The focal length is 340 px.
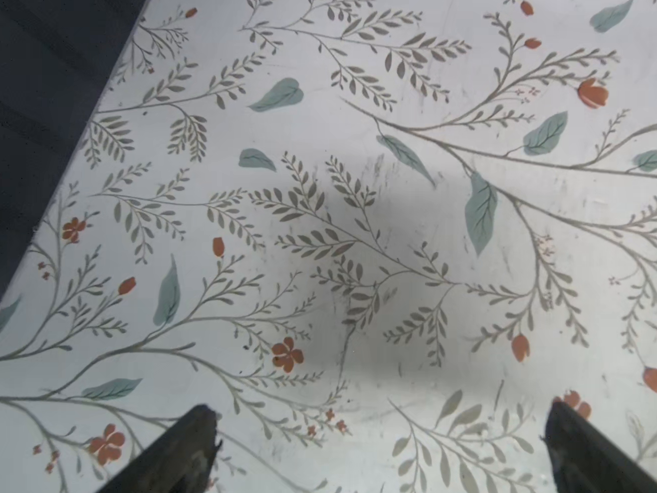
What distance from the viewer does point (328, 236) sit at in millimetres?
174

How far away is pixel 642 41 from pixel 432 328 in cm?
18.7

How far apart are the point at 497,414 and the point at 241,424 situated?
11.4 centimetres

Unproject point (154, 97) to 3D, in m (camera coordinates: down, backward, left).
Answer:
(-0.085, -0.217, 0.103)

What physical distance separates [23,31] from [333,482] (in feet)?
0.988

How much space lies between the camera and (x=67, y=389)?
0.614 ft

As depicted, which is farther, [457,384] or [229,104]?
[229,104]

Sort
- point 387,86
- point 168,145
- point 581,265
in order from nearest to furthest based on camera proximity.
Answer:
point 581,265, point 387,86, point 168,145

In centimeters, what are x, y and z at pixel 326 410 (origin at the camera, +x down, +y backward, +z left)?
(6.9, -15.7, 0.0)

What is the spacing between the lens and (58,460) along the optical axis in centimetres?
18.0

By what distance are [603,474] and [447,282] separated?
95 millimetres

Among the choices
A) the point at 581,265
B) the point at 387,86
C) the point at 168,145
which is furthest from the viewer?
the point at 168,145

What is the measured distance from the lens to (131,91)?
0.222 metres

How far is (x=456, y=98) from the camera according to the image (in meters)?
0.174

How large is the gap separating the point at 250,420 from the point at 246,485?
2.4cm

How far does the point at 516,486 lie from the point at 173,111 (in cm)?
25.0

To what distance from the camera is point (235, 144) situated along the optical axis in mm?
198

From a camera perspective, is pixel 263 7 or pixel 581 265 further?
pixel 263 7

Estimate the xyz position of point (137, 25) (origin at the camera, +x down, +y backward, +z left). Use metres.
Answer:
(-0.135, -0.234, 0.121)

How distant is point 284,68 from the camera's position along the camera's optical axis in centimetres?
20.2

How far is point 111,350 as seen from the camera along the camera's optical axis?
187mm

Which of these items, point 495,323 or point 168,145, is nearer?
point 495,323

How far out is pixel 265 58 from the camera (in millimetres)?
207
